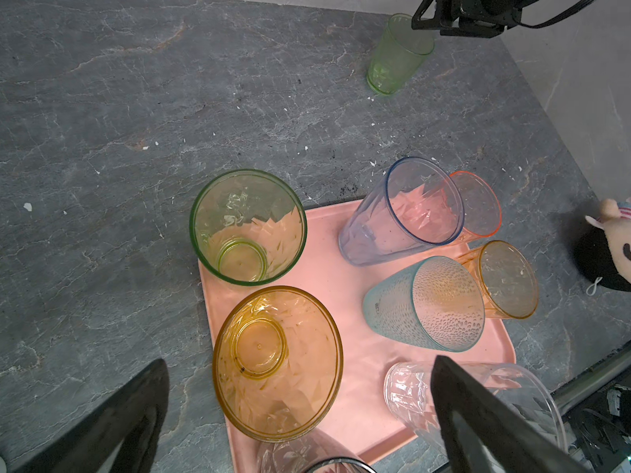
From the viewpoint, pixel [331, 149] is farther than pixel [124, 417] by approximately 33.7 cm.
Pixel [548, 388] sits 40.6 cm from the camera.
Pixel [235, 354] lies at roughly 28.2 cm from the camera.
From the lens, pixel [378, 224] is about 25.3 cm away.
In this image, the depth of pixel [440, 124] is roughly 50.7 cm.
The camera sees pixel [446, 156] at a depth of 48.6 cm.
